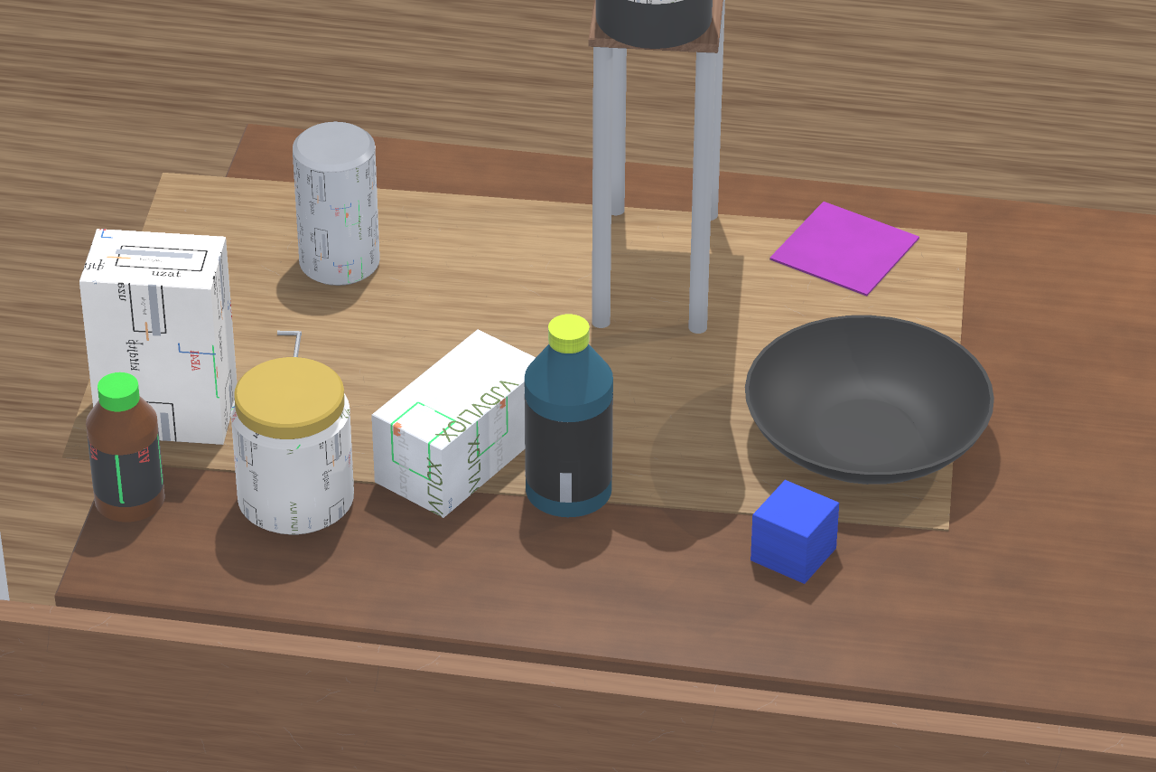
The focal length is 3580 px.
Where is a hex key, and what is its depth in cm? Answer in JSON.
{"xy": [297, 340], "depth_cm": 285.7}
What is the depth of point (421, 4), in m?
4.705
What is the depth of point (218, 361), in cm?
271.6
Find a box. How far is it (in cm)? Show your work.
Position in the image: (163, 326)
Endpoints: (150, 233), (166, 440)
Apparent span = √((166 - 150)² + (440 - 233)²) = 208 px
True span ≈ 16.6 cm
Distance = focal length · true span / apparent span = 3580 · 16.6 / 208 = 285.7 cm
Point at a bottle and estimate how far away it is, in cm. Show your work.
Position in the image: (125, 451)
Endpoints: (88, 450), (159, 443)
Apparent span = √((159 - 88)² + (450 - 443)²) = 71 px
True span ≈ 5.3 cm
Distance = focal length · true span / apparent span = 3580 · 5.3 / 71 = 267.2 cm
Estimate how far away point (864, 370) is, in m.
2.816
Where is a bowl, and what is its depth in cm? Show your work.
Position in the image: (869, 398)
Endpoints: (746, 400), (993, 400)
Apparent span = 993 - 746 = 247 px
True span ≈ 19.0 cm
Distance = focal length · true span / apparent span = 3580 · 19.0 / 247 = 275.4 cm
